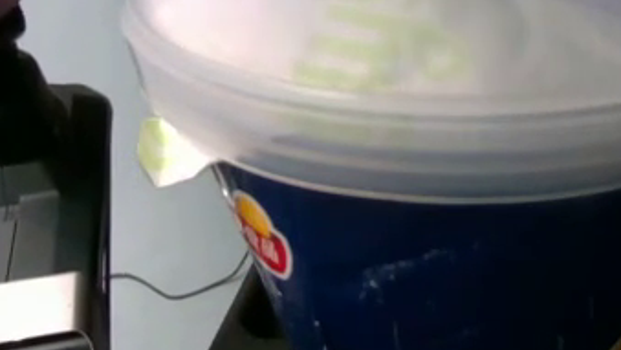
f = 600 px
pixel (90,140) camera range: 56.0 centimetres
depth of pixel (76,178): 53.4 centimetres
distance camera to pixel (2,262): 48.8 centimetres
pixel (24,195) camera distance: 52.5 centimetres
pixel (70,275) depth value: 47.6 centimetres
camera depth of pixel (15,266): 48.6 centimetres
